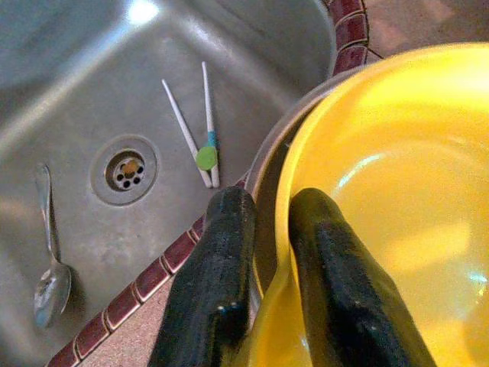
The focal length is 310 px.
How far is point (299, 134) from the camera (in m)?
0.10
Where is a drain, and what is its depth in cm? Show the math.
Pixel: (124, 167)
Edges: (124, 137), (124, 204)
Size in the image = 204 - 137 = 67 px
Actual size ≈ 8.3 cm
Depth = focal length · actual size / size in the image = 310 · 8.3 / 67 = 38.4 cm
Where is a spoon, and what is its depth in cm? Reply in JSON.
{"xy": [51, 294], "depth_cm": 31.8}
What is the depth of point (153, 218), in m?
0.34
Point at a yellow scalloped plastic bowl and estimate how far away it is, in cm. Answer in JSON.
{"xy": [394, 144], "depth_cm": 12.9}
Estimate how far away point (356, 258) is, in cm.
6.6
